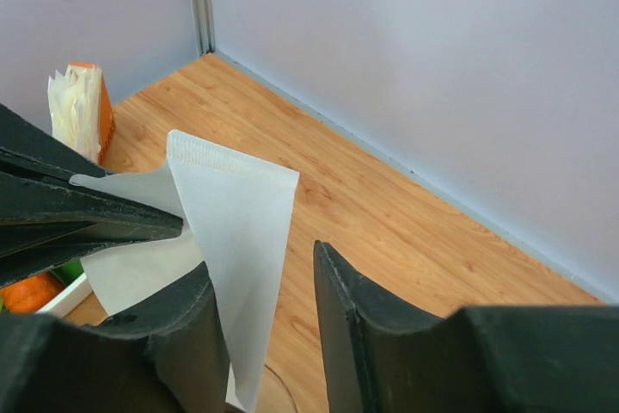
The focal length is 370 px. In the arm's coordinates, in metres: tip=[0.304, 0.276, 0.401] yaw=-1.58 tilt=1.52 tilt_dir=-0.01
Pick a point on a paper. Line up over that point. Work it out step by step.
Paper: pixel (235, 245)
Where the gripper would land: (253, 403)
Offset right in the picture ≈ -0.009 m
Offset up in the picture ≈ -0.018 m (measured parallel to the ground, though from here the point appears above the landing spot)
Picture right, in the arm's axes = (cos(yaw), sin(yaw)) = (cos(-1.58), sin(-1.58)) = (-0.009, -1.000)
Picture up, in the arm's axes = (-sin(yaw), cos(yaw)) = (1.000, -0.009)
Move = offset right × picture right + offset up × picture up = -0.009 × (-0.009, -1.000) + (-0.018) × (1.000, -0.009) = (-0.018, 0.009) m
New position = tip + move = (0.304, 0.276) + (-0.018, 0.009) = (0.286, 0.285) m
Length of the move = √((-0.018)² + 0.009²) = 0.02012 m
Lined up before moving (within 0.02 m)? 0.02012 ≥ 0.02, so no
